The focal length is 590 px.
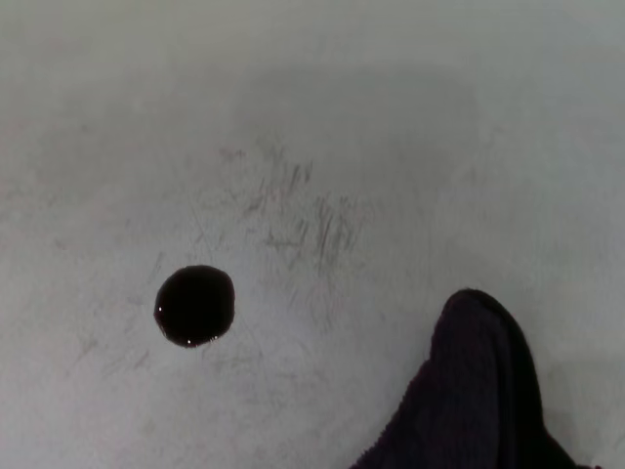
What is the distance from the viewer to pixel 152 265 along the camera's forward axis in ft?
0.768

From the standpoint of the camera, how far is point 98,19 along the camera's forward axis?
0.288 meters

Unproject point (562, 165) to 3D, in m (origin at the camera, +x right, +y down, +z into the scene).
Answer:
(0.099, -0.029, 0.242)

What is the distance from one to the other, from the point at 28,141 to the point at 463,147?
0.188m

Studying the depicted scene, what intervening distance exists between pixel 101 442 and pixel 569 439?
0.531 feet

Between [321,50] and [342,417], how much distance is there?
0.532 ft

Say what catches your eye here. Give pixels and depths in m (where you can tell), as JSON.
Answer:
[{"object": "stain", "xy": [196, 306], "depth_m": 0.227}, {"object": "rag", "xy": [479, 392]}]

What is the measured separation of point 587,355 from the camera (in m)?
0.213

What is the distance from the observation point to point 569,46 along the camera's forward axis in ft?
0.874

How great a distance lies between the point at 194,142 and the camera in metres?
0.256

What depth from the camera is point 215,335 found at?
22.2 centimetres

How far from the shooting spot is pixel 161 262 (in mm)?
234

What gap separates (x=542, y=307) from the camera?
221mm

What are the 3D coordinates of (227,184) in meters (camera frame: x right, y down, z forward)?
(-0.038, -0.022, 0.246)

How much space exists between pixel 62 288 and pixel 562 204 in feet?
0.654
